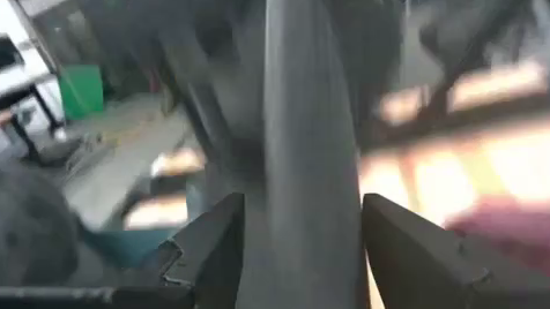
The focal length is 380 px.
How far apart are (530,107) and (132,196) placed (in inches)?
26.40

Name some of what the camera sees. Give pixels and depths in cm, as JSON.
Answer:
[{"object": "brim", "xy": [136, 245], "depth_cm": 44.9}]

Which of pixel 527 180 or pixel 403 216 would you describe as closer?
pixel 403 216

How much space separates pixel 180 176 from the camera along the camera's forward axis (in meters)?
0.713

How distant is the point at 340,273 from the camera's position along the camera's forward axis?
9.9cm

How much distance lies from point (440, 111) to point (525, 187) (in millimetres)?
158

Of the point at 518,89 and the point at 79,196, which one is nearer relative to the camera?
the point at 518,89

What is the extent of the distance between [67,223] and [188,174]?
13.49 inches

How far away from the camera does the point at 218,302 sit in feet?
0.247

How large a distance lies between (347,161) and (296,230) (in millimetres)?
23

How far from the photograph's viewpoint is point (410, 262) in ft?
0.254

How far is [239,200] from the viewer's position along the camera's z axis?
100 millimetres

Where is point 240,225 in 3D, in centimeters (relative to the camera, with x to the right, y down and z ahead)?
(-0.9, 1.8, 9.4)

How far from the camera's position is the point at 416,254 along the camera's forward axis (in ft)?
0.247

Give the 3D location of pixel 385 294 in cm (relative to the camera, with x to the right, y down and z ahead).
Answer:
(2.7, 3.4, 9.1)

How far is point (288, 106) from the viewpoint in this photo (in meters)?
0.102

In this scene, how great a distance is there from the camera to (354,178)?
0.102 metres

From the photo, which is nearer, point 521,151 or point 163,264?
point 163,264
